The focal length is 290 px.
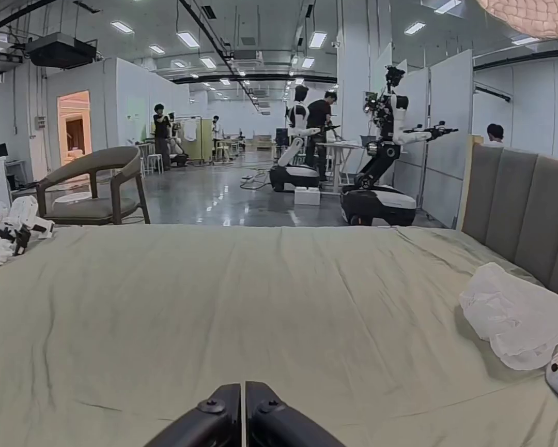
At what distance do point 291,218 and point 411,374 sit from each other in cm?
270.2

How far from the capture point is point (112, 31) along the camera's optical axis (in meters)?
5.827

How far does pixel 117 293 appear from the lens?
53.6 centimetres

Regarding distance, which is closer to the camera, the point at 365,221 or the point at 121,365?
the point at 121,365

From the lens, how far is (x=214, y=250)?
78.6 cm

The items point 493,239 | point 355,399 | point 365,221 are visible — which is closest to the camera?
point 355,399

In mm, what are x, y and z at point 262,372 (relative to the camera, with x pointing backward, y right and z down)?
(-363, -19, 201)

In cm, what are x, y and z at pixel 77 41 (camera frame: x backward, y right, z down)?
(-495.3, -447.4, -446.1)

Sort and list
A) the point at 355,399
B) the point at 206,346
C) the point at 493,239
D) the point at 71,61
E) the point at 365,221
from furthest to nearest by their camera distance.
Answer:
the point at 71,61 > the point at 365,221 > the point at 493,239 > the point at 206,346 > the point at 355,399

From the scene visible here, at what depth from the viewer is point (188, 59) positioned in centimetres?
701.0

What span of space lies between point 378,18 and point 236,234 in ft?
21.068

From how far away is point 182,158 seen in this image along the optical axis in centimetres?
699.0

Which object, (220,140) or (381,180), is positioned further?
(220,140)

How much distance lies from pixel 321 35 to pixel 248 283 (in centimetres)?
724.5

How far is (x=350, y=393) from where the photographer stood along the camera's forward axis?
1.084 ft

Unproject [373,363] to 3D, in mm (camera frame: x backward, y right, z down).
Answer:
(-386, 144, 201)

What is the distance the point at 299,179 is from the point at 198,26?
18.144ft

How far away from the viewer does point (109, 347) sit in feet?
1.235

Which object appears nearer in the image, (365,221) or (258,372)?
(258,372)

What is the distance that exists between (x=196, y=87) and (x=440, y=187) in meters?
6.480

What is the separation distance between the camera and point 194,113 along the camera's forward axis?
715.5 centimetres

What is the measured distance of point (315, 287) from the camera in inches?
23.91

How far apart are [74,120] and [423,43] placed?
9.305 m
